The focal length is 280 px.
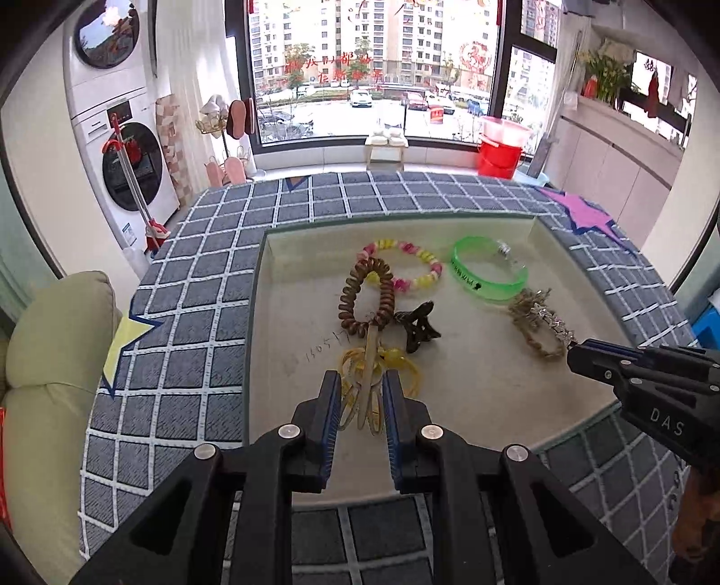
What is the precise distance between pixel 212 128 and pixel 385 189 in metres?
1.557

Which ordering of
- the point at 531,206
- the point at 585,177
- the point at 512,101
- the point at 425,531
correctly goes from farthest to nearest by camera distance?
1. the point at 512,101
2. the point at 585,177
3. the point at 531,206
4. the point at 425,531

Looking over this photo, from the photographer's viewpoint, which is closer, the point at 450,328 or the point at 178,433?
the point at 178,433

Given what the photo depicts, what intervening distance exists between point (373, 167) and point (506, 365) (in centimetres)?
181.6

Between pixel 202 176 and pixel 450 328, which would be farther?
pixel 202 176

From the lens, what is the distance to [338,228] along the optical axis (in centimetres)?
23.5

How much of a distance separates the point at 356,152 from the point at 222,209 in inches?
66.54

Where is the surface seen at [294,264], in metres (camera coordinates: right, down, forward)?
(-0.061, -0.038, 0.239)

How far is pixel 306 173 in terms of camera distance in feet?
5.499

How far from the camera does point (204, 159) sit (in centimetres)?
137.3

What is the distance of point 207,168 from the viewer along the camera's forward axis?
4.464 ft

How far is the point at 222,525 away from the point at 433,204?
35.4 centimetres

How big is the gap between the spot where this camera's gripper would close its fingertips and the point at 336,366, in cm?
4.9

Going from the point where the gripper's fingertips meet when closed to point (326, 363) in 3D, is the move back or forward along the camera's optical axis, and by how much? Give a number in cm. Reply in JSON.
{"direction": "forward", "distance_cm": 4.7}

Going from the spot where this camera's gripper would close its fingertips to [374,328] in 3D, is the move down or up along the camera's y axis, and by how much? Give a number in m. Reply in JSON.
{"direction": "up", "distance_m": 0.021}

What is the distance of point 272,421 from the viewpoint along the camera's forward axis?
0.151 meters

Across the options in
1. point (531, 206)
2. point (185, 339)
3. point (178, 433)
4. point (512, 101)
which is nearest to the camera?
point (178, 433)

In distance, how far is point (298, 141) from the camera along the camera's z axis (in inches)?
64.99

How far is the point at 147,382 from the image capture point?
0.164 m

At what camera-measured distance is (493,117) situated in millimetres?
1493

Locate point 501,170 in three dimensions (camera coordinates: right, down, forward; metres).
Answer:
(0.932, -0.923, 1.533)

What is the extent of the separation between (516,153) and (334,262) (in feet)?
6.104

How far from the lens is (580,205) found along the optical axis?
37.3 cm

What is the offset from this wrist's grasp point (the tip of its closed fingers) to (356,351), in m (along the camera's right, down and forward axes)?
(-0.004, -0.007, 0.043)

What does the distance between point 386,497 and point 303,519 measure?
4.8 centimetres

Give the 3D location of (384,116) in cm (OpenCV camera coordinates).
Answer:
(15.0, -132.7, 159.2)

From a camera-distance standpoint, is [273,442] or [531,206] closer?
[273,442]
